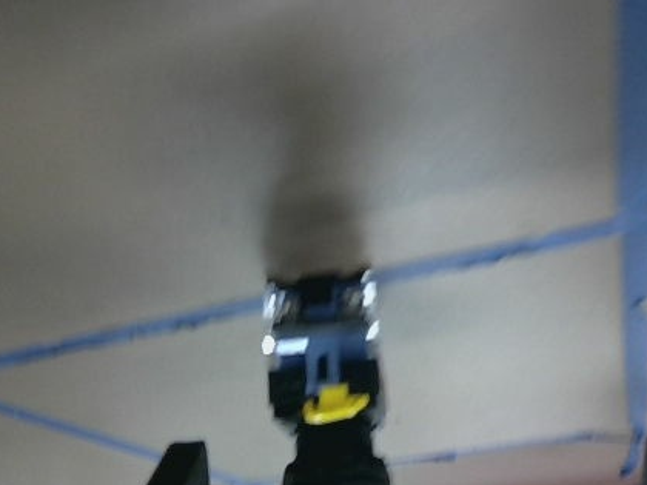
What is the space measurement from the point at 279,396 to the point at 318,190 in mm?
58

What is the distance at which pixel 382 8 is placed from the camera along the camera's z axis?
11.2cm

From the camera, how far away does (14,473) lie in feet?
1.277

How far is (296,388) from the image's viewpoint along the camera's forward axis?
7.21 inches

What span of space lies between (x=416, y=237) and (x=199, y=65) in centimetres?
7.7

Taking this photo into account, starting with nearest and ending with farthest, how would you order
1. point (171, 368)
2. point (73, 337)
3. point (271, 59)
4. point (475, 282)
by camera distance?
1. point (271, 59)
2. point (475, 282)
3. point (73, 337)
4. point (171, 368)

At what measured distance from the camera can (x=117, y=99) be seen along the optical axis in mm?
130

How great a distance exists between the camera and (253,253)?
7.22 inches

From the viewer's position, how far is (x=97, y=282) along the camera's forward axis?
195 mm

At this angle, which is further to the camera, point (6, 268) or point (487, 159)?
point (6, 268)

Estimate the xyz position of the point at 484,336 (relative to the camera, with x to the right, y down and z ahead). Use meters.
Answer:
(0.055, 0.032, 0.243)

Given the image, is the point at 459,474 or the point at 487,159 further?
the point at 459,474

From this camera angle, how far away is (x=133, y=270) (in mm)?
190

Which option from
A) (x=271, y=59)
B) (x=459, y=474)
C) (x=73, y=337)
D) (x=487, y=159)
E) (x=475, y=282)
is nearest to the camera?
(x=271, y=59)

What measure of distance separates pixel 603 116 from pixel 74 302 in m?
0.147

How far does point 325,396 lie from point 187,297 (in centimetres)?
5.3

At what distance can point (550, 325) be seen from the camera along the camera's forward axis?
0.237m

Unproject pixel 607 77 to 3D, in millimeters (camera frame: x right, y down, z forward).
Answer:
(51, -30, 127)

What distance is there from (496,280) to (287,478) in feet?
0.259

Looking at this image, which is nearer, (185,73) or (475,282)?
(185,73)

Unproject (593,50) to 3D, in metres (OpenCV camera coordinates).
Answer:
(0.046, -0.033, 0.121)

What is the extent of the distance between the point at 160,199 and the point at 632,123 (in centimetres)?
9.9

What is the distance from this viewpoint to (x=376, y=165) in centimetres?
15.0
